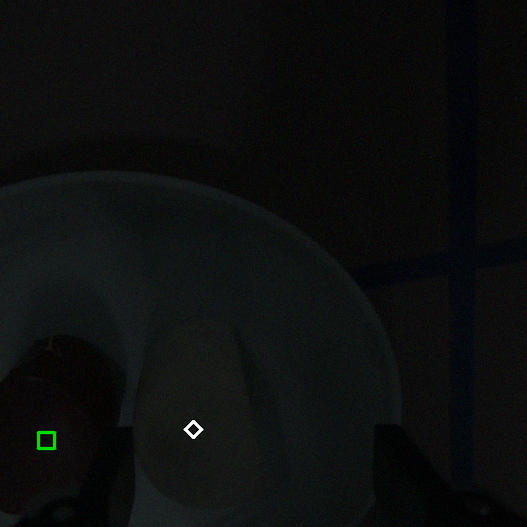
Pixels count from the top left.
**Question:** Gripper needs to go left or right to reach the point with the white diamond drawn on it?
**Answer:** Left.

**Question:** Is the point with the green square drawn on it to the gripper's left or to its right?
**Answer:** Left.

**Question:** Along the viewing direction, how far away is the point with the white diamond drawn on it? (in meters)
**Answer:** Approximately 0.164 metres.

